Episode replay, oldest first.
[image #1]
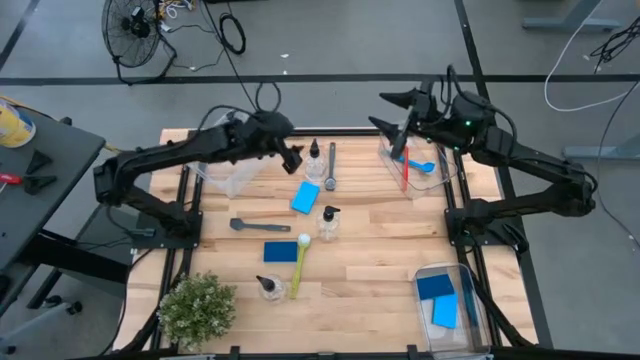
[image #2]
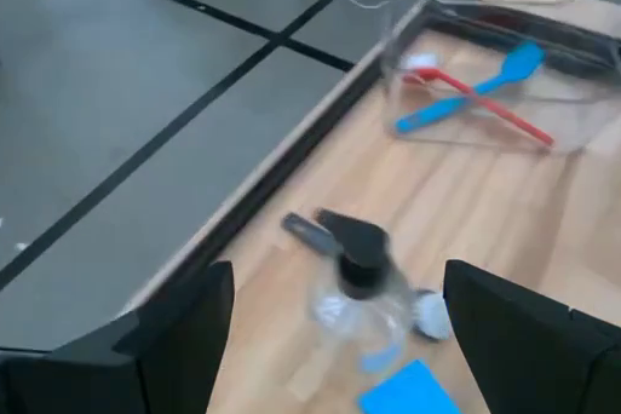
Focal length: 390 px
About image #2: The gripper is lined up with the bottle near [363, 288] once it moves 19 mm to the right and 50 mm down.
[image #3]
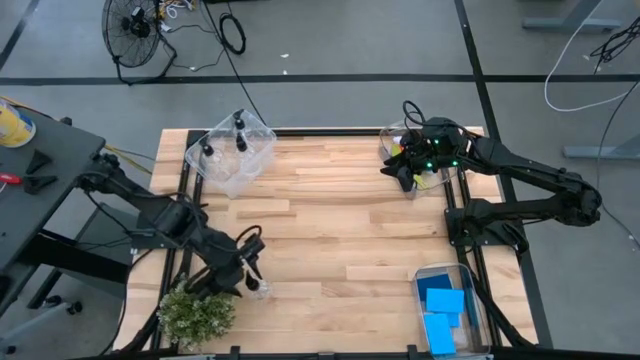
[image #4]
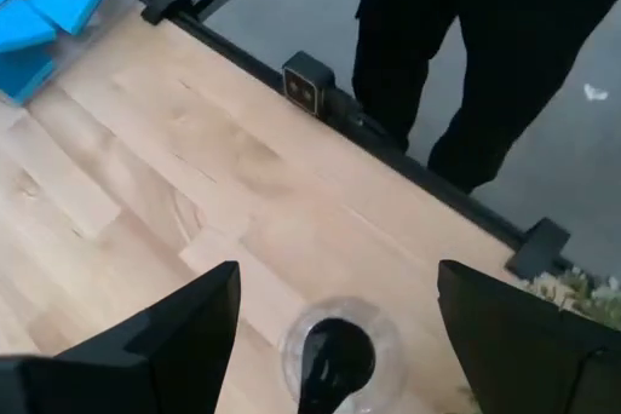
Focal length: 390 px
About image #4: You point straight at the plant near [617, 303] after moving 231 mm to the right and 114 mm down.
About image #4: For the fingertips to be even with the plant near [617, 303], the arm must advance 164 mm.
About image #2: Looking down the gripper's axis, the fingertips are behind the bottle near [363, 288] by 80 mm.
